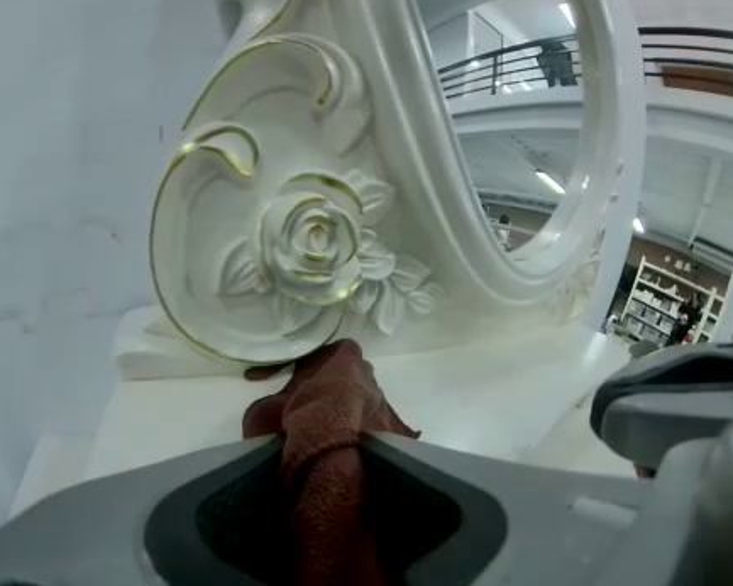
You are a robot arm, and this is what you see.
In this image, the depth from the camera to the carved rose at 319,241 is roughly 0.12 meters.
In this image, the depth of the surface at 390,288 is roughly 0.19 meters.
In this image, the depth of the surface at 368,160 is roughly 0.14 meters.
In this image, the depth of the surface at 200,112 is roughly 0.09 meters.
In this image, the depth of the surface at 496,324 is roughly 0.29 meters.
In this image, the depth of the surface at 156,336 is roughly 0.11 meters.
